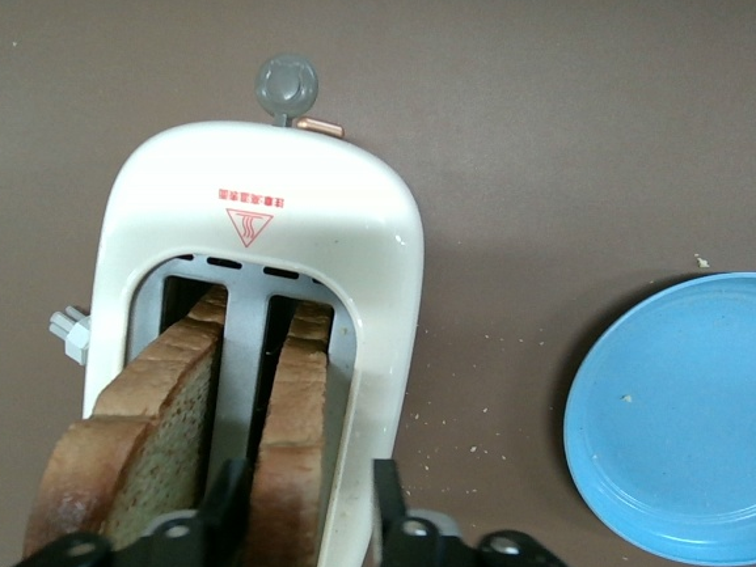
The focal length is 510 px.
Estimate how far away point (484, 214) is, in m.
0.331
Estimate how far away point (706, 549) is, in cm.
33.9
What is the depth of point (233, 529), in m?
0.137
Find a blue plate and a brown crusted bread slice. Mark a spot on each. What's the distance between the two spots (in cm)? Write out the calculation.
Blue plate: at (661, 406), depth: about 33.9 cm
Brown crusted bread slice: at (282, 534), depth: about 12.3 cm
Difference across the image: about 23.0 cm
Depth difference = 33.9 - 12.3 = 21.6 cm
Straight-line distance = sqrt(difference across the image^2 + depth difference^2) = sqrt(23.0^2 + 21.6^2) = 31.6 cm
